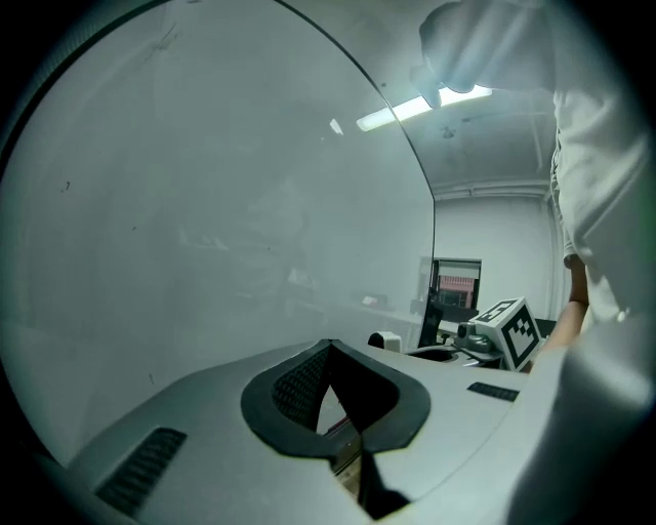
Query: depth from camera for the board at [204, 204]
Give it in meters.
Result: 0.096 meters
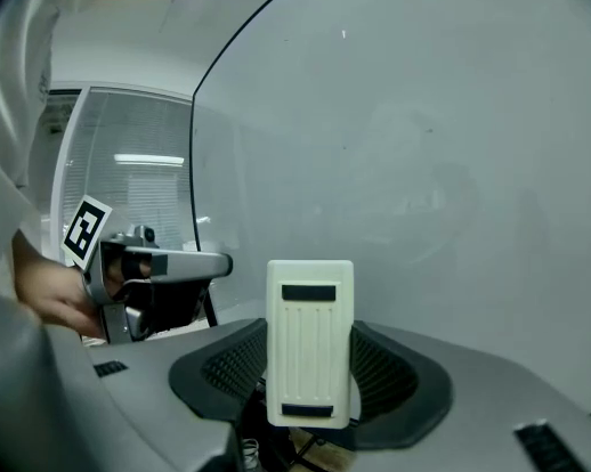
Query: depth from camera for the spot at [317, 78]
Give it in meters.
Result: 0.170 meters
